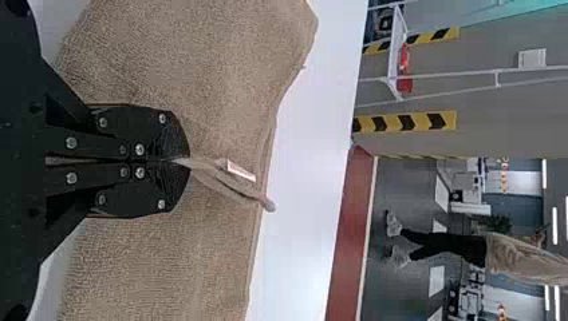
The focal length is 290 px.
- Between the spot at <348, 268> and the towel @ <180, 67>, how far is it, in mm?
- Approximately 2656 mm.
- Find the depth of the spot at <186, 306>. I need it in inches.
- Approximately 9.2 in.
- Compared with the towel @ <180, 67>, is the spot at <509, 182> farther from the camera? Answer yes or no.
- Yes.
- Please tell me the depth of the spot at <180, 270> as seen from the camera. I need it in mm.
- Approximately 230 mm.
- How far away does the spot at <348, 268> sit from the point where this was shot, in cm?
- Approximately 258.9 cm.
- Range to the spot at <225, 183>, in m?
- Approximately 0.240 m.
